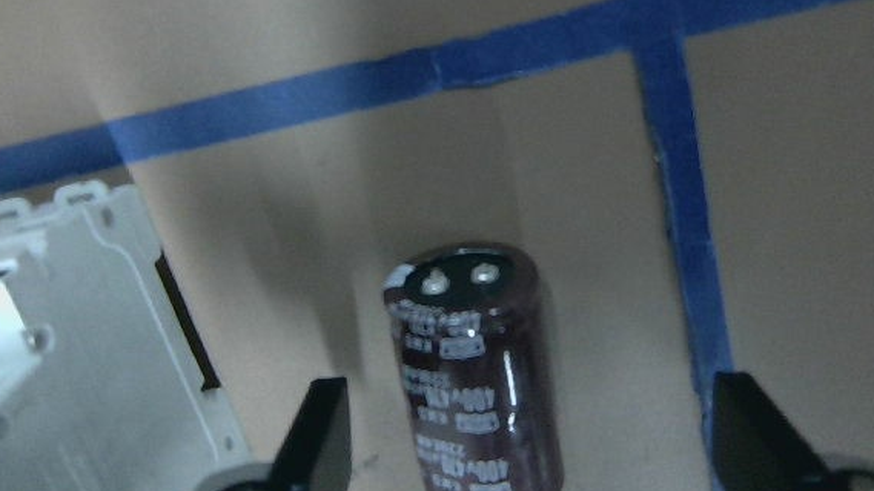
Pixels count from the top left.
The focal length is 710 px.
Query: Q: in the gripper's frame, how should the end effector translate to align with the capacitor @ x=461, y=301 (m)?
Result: 0.014 to the left and 0.032 up
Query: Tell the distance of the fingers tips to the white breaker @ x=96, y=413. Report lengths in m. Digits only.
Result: 0.087
